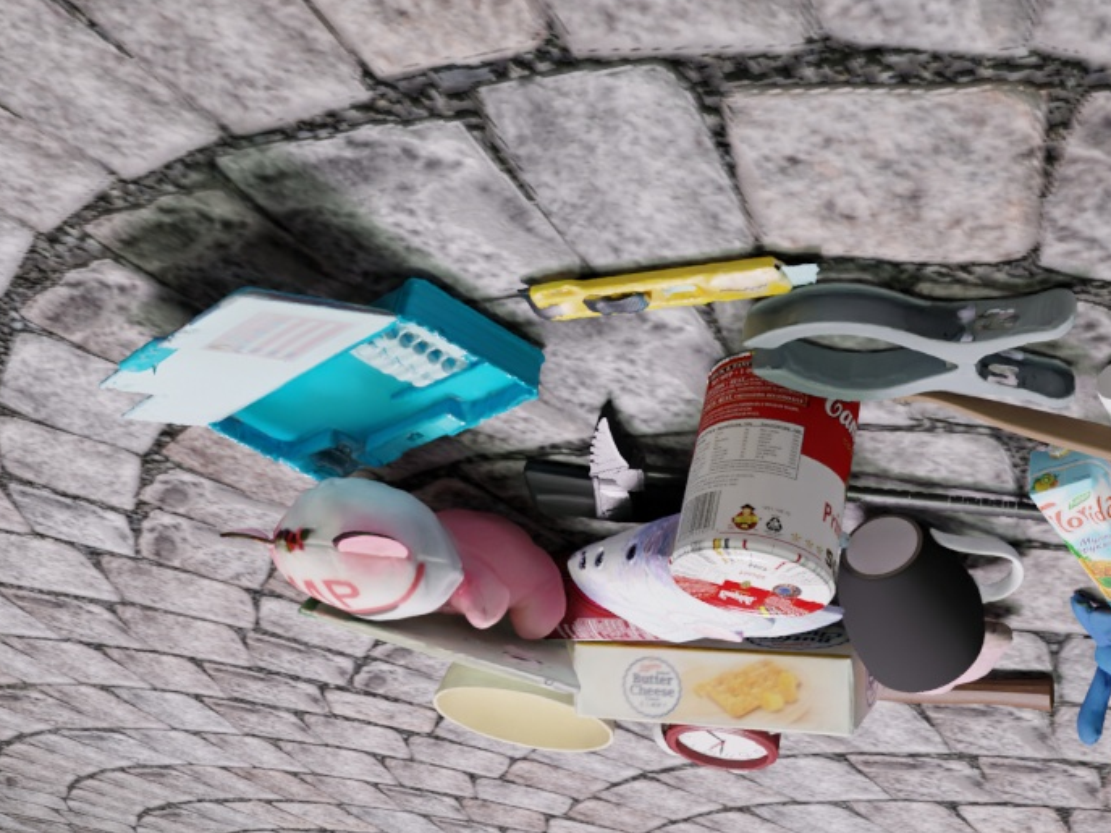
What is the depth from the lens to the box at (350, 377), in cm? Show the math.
Edges: (103, 386), (544, 355)
Physical size across the view: about 24.7 cm
Size in the image = sqrt((544 - 103)^2 + (386 - 355)^2) = 442 px
Focal length: about 1480 px
Depth = focal length * physical size / size in the image = 1480 * 24.7 / 442 = 82.7 cm
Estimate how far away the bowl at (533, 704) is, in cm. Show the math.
Edges: (436, 690), (611, 739)
Physical size across the view: about 15.1 cm
Size in the image = sqrt((611 - 436)^2 + (739 - 690)^2) = 182 px
Depth = focal length * physical size / size in the image = 1480 * 15.1 / 182 = 122.8 cm
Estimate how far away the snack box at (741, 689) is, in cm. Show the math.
Edges: (576, 689), (874, 691)
Physical size across the view: about 21.6 cm
Size in the image = sqrt((874 - 576)^2 + (691 - 689)^2) = 298 px
Depth = focal length * physical size / size in the image = 1480 * 21.6 / 298 = 107.3 cm
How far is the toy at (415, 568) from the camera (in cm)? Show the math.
Edges: (226, 533), (555, 629)
Physical size across the view: about 21.9 cm
Size in the image = sqrt((555 - 226)^2 + (629 - 533)^2) = 343 px
Depth = focal length * physical size / size in the image = 1480 * 21.9 / 343 = 94.5 cm
